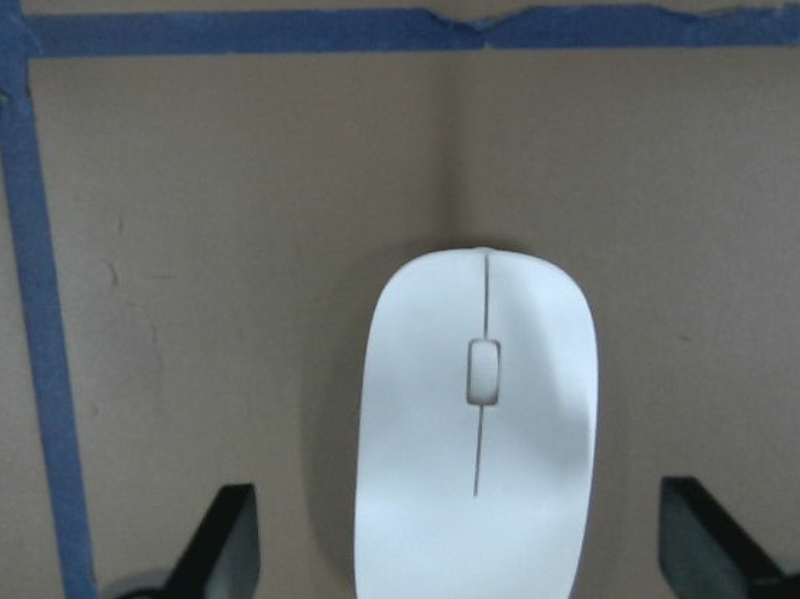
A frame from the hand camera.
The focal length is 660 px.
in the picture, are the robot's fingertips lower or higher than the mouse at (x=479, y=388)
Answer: lower
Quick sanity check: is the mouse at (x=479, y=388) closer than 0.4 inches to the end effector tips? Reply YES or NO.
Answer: NO
